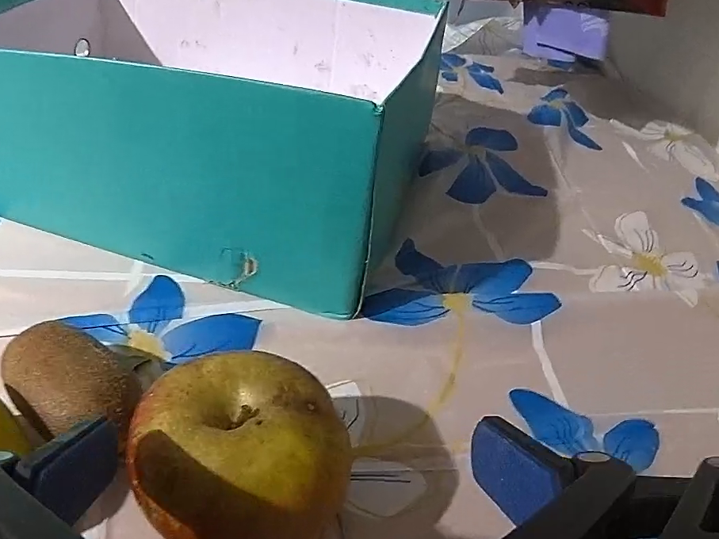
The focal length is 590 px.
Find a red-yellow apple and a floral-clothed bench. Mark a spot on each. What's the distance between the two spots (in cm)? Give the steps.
Red-yellow apple: pixel (239, 457), depth ≈ 15.5 cm
Floral-clothed bench: pixel (560, 382), depth ≈ 25.1 cm
Difference in the image plane ≈ 13.8 cm
Depth difference = 25.1 - 15.5 = 9.6 cm
Straight-line distance = √(difference in the image plane² + depth difference²) = √(13.8² + 9.6²) = 16.8 cm
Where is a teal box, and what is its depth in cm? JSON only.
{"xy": [171, 128], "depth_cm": 23.9}
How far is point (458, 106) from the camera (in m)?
0.467
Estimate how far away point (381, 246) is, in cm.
29.1
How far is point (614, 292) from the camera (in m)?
0.301
